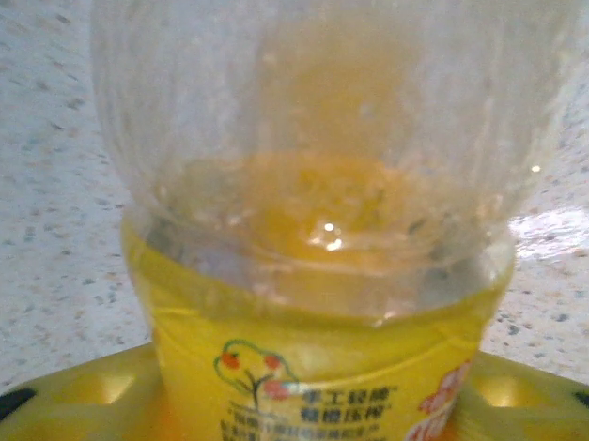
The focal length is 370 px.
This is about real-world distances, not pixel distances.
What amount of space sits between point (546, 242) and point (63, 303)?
0.594 feet

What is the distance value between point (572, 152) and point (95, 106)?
0.15 metres

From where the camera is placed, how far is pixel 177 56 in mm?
116

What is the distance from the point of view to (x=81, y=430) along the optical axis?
0.185 feet

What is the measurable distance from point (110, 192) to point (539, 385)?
0.14m

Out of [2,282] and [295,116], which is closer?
[295,116]

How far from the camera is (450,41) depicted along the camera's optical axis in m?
0.11

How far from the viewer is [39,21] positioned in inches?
4.60

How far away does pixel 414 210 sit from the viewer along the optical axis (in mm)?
125

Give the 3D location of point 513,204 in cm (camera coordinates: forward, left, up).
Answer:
(11.9, -7.2, 0.5)

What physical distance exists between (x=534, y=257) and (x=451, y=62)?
70mm

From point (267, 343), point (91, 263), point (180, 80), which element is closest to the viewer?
point (267, 343)

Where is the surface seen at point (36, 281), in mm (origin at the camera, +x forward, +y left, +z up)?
(145, 103, -24)

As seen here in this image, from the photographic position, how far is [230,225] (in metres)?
0.13

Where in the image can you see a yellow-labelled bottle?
(323,277)

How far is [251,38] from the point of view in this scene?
0.373 ft

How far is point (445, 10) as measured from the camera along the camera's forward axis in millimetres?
105
